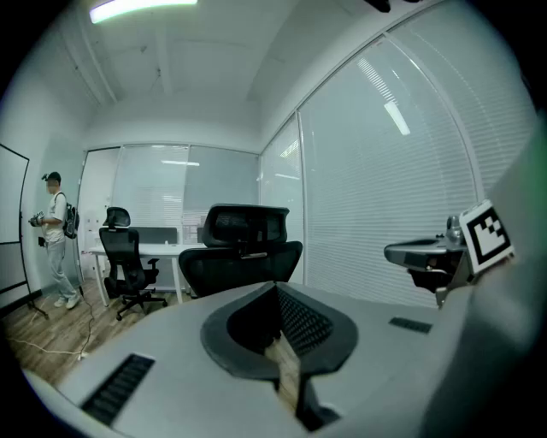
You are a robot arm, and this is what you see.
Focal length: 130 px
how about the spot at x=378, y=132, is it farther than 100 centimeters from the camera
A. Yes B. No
B. No

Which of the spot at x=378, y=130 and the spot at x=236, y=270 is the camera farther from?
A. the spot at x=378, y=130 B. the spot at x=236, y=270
A. the spot at x=378, y=130

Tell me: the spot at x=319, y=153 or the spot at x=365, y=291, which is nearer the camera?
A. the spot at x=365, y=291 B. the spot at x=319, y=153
A. the spot at x=365, y=291

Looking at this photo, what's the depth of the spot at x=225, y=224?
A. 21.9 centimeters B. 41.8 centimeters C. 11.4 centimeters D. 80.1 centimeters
B. 41.8 centimeters

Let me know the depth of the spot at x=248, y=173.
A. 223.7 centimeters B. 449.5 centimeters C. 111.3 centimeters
A. 223.7 centimeters

